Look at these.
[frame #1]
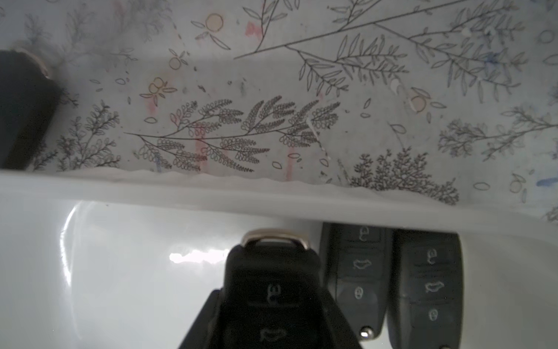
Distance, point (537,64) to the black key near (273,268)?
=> 15.2 cm
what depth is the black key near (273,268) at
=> 7.8 cm
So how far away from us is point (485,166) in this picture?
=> 13.1 cm
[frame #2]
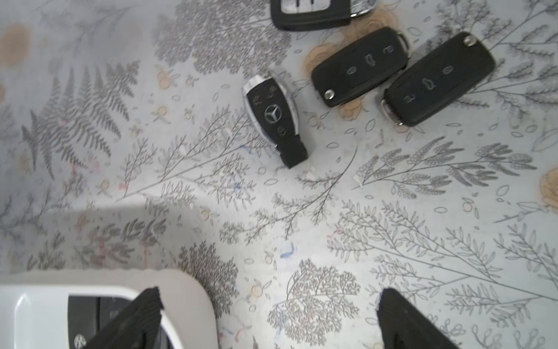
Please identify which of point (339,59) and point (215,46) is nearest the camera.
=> Point (339,59)
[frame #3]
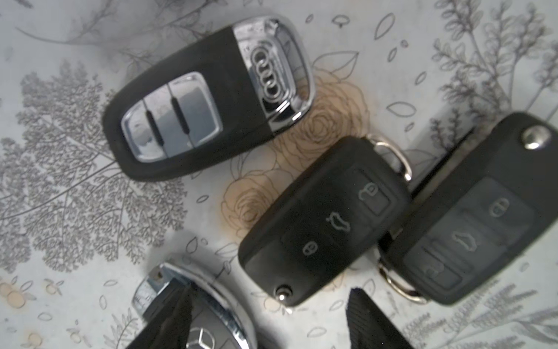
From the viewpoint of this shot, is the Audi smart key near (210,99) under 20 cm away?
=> Yes
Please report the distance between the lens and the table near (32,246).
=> 12.2 cm
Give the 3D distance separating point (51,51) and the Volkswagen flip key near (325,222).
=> 12.9 cm
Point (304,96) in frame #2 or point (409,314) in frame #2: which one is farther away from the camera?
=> Point (304,96) in frame #2
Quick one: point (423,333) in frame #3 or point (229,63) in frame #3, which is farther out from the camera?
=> Point (423,333) in frame #3
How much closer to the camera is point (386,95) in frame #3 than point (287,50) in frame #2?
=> 11.0 cm
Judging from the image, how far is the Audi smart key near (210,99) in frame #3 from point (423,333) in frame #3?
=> 12.6 cm
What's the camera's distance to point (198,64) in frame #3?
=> 8.1 cm
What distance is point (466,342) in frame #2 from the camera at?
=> 18.0 cm
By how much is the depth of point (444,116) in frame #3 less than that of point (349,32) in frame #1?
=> 2.8 cm
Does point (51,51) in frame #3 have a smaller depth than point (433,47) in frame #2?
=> Yes
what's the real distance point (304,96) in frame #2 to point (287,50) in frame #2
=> 3.9 cm
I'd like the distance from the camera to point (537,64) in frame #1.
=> 12.1 cm
